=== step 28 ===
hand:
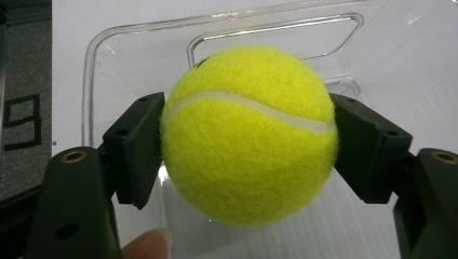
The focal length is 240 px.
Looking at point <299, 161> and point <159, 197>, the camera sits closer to point <299, 161>.
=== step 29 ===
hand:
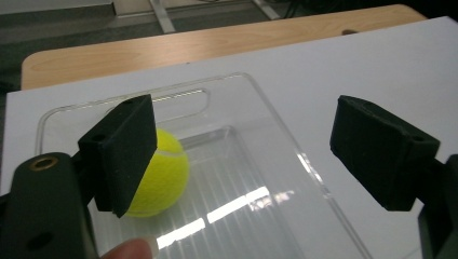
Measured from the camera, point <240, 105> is 27 centimeters away.
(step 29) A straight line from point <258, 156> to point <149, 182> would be 12 centimeters long.
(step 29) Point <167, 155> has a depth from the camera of 16 centimeters.
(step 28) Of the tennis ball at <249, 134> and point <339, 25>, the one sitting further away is point <339, 25>.
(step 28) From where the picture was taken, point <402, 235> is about 7 centimeters away.
